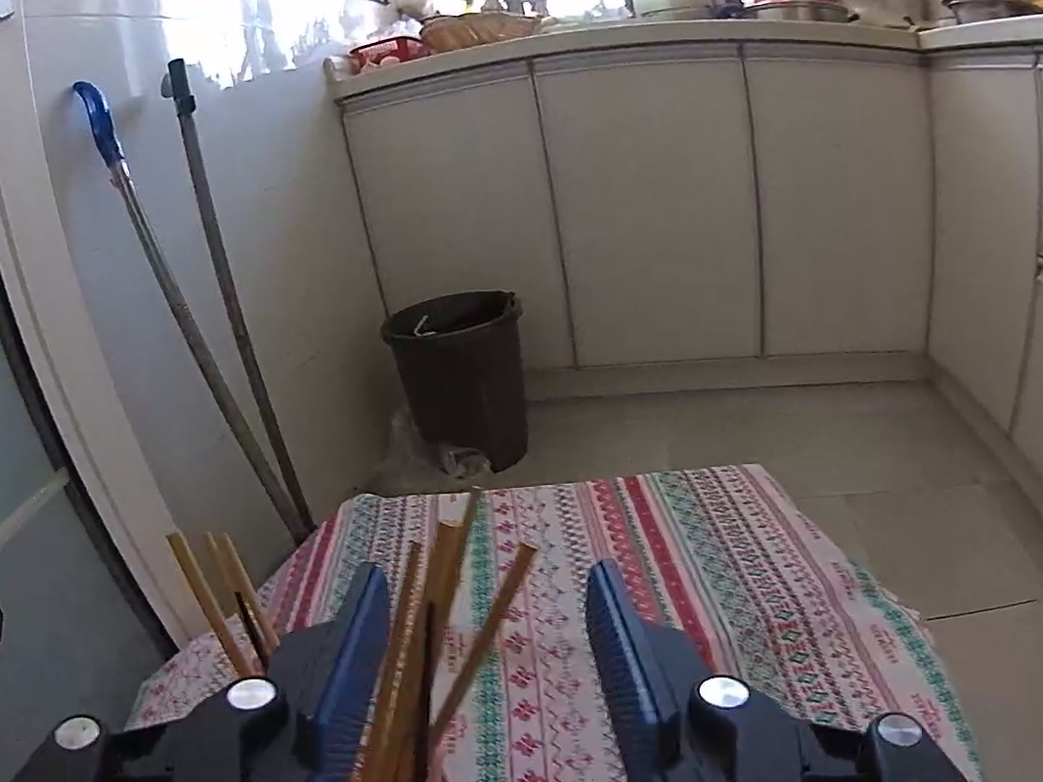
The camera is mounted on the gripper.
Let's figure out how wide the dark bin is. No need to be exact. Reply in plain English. Around 0.21 m, I'd say.
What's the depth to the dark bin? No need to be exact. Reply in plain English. Looks like 1.00 m.
